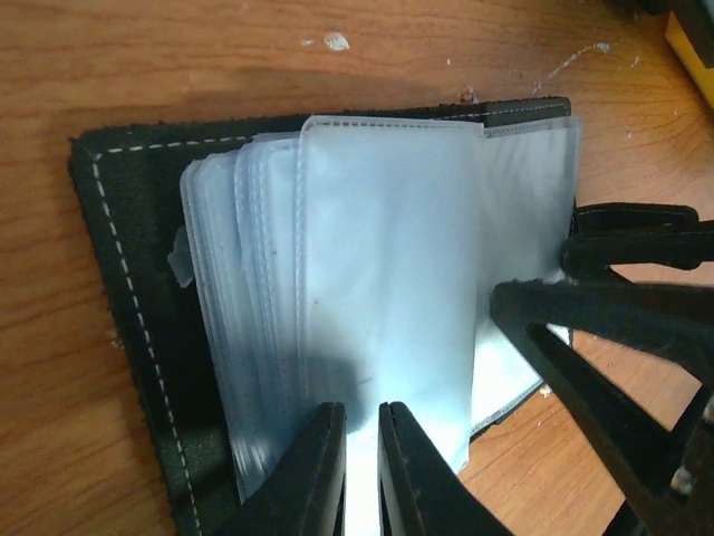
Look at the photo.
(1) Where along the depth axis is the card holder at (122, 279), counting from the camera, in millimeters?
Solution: 70
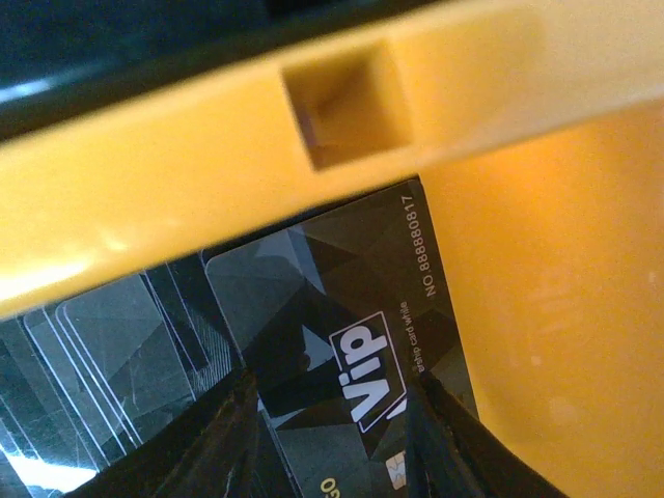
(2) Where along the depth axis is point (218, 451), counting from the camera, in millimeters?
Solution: 65
